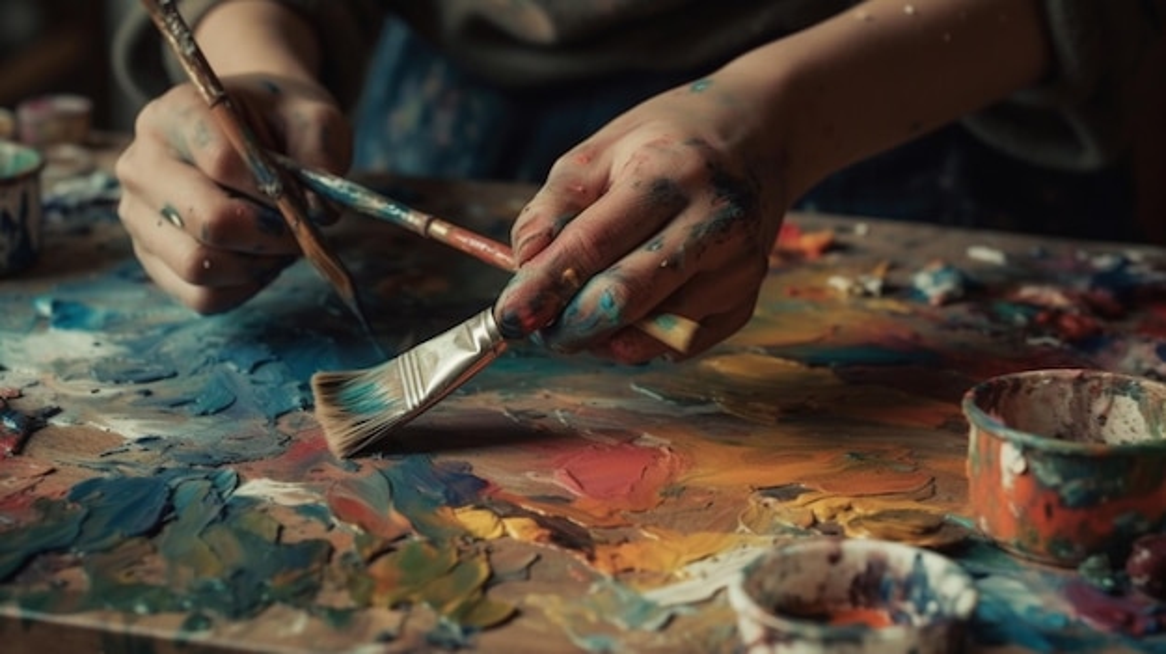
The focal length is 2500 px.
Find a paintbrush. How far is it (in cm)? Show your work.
Position in the image: (459, 239)
Edges: (272, 157), (693, 336)
Span in the image = √((693 − 272)² + (336 − 157)²) = 457 px
Physical span ≈ 17.0 cm
Depth = focal length × physical span ÷ span in the image = 2500 × 17.0 ÷ 457 = 93.0 cm
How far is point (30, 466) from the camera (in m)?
0.88
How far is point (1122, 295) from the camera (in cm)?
105.0
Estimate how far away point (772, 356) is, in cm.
98.9
